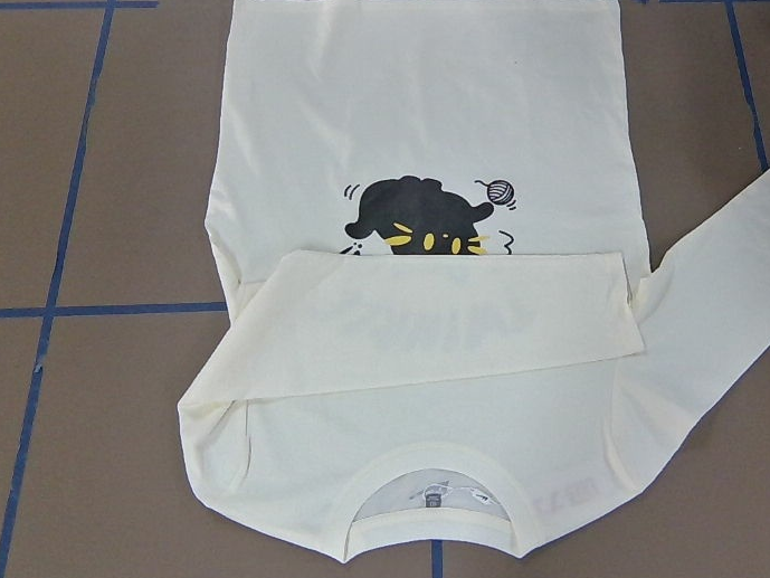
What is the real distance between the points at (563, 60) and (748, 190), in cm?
27.2
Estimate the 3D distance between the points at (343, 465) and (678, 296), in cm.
39.1
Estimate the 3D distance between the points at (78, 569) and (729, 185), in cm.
77.9
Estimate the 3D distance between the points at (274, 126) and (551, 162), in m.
0.330
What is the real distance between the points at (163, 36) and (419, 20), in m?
0.320
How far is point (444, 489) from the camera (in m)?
0.748
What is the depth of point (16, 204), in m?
0.854
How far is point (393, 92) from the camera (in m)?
0.936
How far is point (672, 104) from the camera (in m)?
0.957
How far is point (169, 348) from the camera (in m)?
0.798
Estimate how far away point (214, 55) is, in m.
0.954
